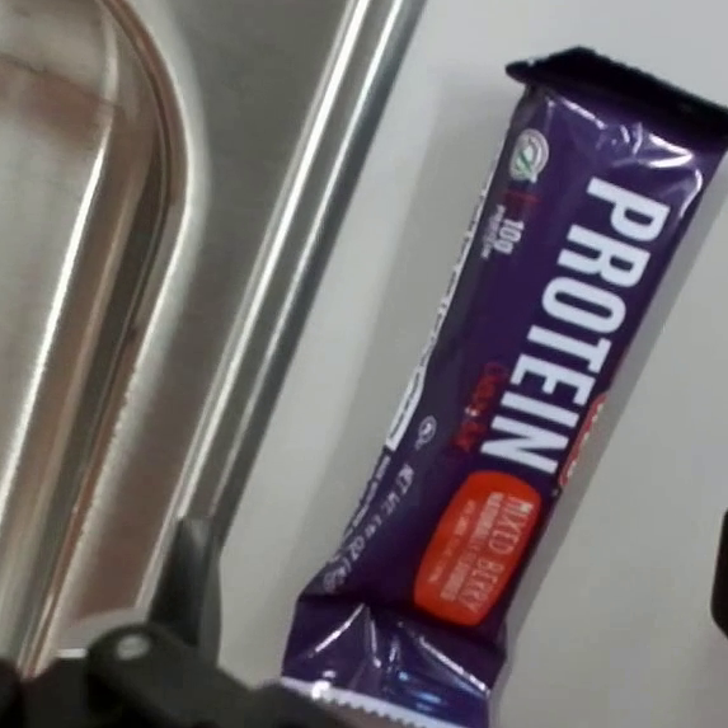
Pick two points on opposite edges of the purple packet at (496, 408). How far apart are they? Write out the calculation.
Actual span ≈ 13.8 cm
Opposite edges: (363, 709), (645, 75)
Span in pixels = √((645 - 363)² + (709 - 75)²) = 694 px
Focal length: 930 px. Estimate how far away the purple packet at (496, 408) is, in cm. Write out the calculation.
Depth = focal length × actual span / span in pixels = 930 × 13.8 / 694 = 18.5 cm
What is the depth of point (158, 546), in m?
0.218
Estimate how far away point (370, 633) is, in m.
0.205
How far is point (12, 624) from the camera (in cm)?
32.4
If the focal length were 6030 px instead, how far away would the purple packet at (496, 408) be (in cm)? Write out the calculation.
Depth = focal length × actual span / span in pixels = 6030 × 13.8 / 694 = 119.9 cm
